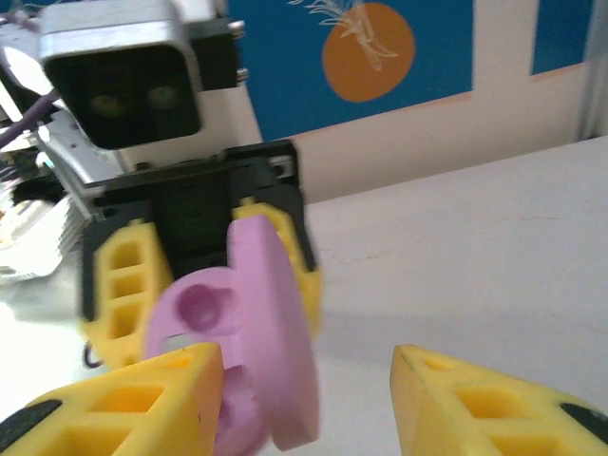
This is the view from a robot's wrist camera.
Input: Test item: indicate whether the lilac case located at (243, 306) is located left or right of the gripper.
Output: left
